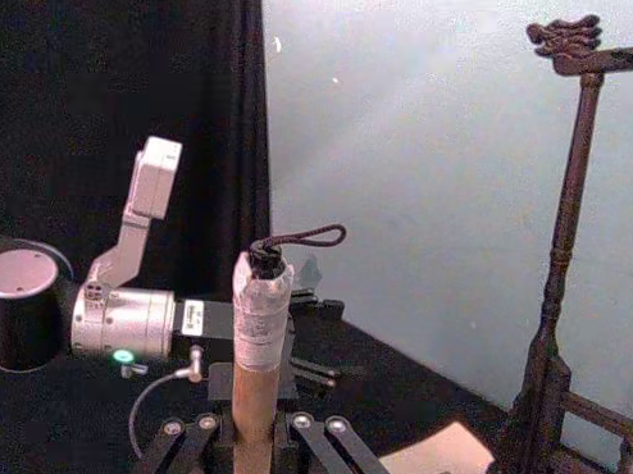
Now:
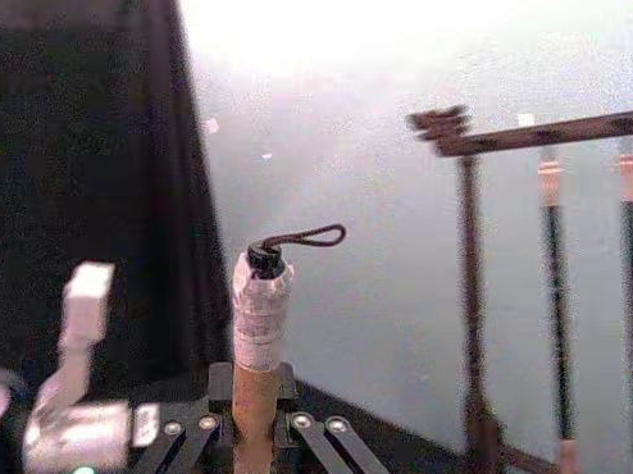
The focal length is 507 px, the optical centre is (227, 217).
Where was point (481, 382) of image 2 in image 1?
[554, 325]
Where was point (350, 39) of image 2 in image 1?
out of view
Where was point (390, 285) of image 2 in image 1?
[453, 224]
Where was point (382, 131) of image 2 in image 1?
[477, 56]
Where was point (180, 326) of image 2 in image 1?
[219, 243]
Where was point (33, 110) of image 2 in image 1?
[100, 0]
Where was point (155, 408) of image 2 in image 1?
[201, 304]
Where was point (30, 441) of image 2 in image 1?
[77, 313]
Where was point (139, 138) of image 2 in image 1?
[203, 46]
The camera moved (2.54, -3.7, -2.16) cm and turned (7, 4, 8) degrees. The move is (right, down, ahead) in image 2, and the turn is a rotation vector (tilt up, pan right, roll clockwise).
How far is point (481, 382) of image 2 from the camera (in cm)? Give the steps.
Same point in image 1: (554, 325)
Lens distortion: small
With the camera's turn undone = (554, 325) rotated by (-7, -4, -8) degrees = (530, 341)
Parallax in x = 530 − 481 = 49 px
Pixels from centre = 530 − 227 = 303 px
Depth = (focal length × move right − pixels from centre × move ahead) ÷ parallax = (507 × 2.54 − 303 × (-2.16)) ÷ 49 = (1287.78 − (-654.48)) ÷ 49 = 1942.26 ÷ 49 = 39.6 cm
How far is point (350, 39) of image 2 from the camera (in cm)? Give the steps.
Same point in image 1: out of view, so can't triangulate
Estimated depth ≈ 64.1 cm
